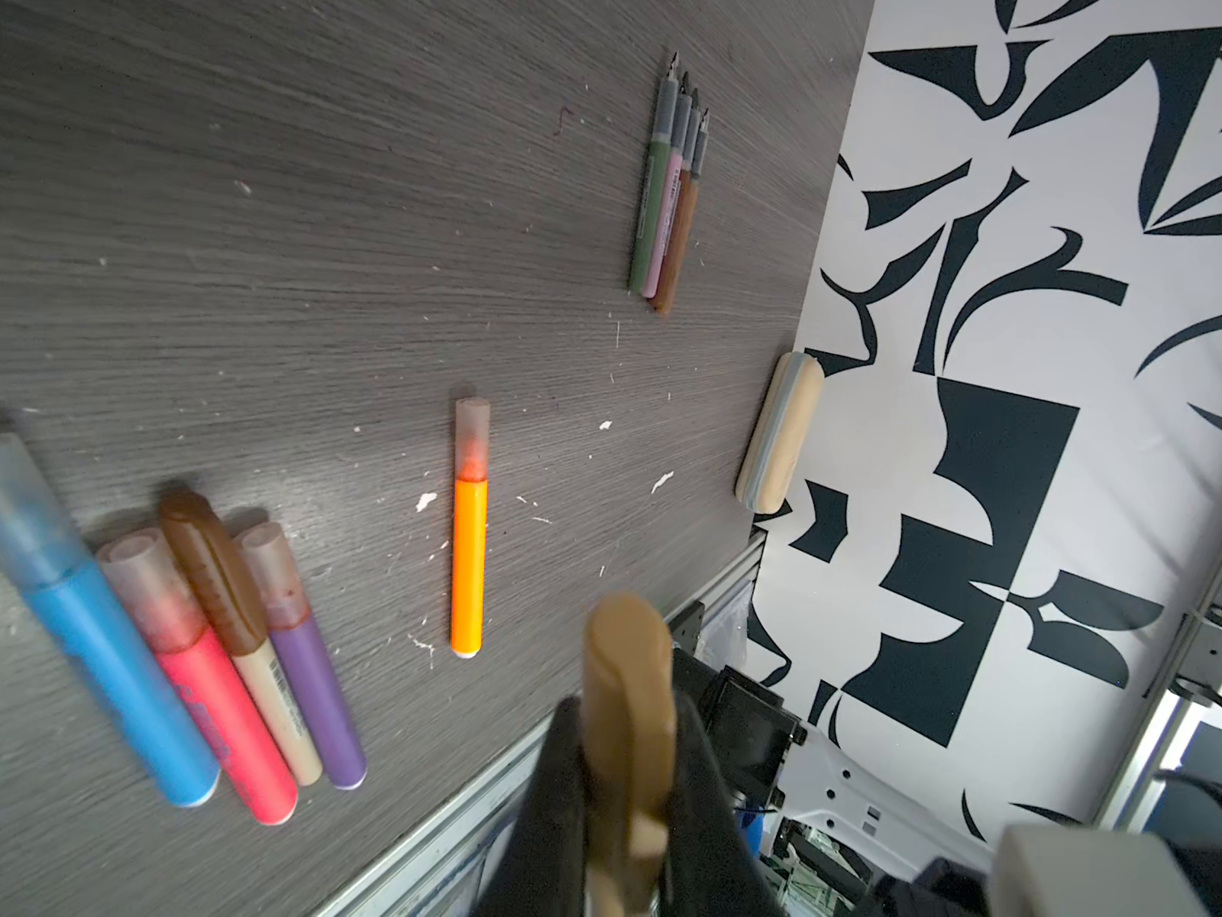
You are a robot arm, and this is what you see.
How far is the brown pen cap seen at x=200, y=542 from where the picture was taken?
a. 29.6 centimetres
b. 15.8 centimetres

b.

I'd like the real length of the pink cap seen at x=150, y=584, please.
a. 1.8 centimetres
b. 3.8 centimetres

b.

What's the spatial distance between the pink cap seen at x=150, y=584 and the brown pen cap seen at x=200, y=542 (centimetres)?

1.5 centimetres

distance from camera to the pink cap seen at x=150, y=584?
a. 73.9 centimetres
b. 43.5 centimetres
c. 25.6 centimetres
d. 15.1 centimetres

d.

